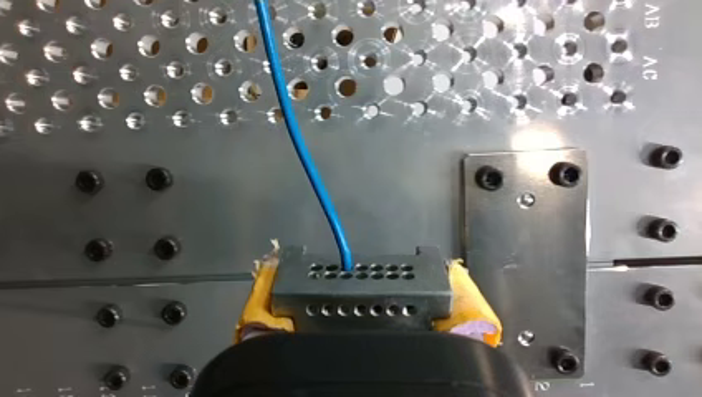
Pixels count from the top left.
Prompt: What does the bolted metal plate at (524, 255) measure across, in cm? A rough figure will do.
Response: 5 cm

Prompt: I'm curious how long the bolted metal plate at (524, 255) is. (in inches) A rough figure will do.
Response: 4 in

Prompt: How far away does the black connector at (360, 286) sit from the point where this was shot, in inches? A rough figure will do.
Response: 5 in

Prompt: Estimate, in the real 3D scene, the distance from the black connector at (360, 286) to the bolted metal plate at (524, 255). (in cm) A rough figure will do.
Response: 12 cm

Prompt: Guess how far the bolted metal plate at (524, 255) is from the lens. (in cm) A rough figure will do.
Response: 21 cm

